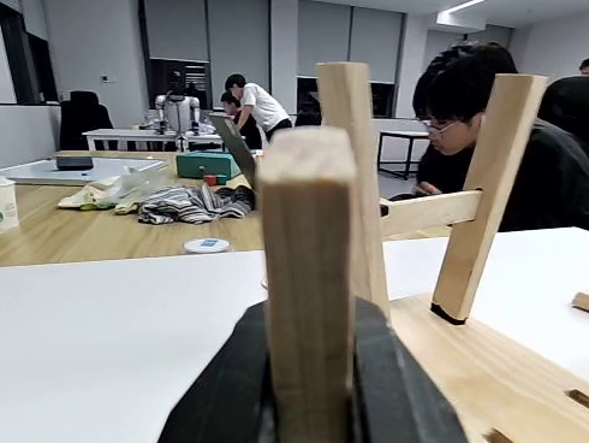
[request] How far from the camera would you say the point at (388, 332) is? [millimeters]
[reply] 68
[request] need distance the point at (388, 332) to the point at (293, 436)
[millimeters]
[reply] 27
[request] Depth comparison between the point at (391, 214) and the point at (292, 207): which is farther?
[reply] point at (391, 214)
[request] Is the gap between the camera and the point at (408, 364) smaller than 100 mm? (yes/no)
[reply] yes
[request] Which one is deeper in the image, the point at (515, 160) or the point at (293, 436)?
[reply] point at (515, 160)
